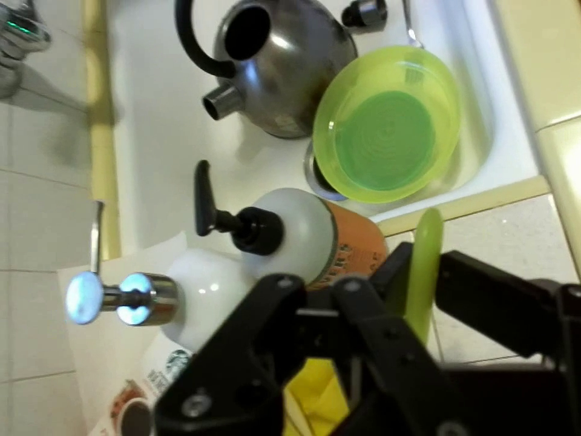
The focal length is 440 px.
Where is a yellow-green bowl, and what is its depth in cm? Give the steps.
Pixel: (387, 122)
Edge pixels: (379, 49), (394, 200)
Size in pixels = sqrt((394 - 379)^2 + (200 - 49)^2) = 152 px
Actual size ≈ 18.4 cm
Distance from the camera = focal length * actual size / size in pixels = 440 * 18.4 / 152 = 53.3 cm
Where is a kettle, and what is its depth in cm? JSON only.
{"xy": [285, 47], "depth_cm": 54.9}
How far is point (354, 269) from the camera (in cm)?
32.0
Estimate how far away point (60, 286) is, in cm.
49.7
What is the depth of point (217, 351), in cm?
9.8
